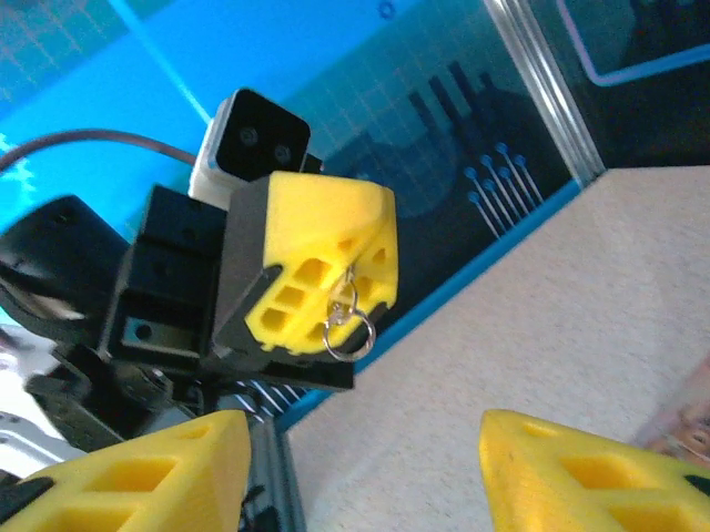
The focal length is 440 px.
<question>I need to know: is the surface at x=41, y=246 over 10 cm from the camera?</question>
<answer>yep</answer>
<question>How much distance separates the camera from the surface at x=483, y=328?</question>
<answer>Measured from the camera, the surface at x=483, y=328 is 59.9 cm away.</answer>
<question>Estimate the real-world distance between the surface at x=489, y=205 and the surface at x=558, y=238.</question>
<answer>Measured in 3D, the distance from the surface at x=489, y=205 to the surface at x=558, y=238 is 15.8 cm.</answer>
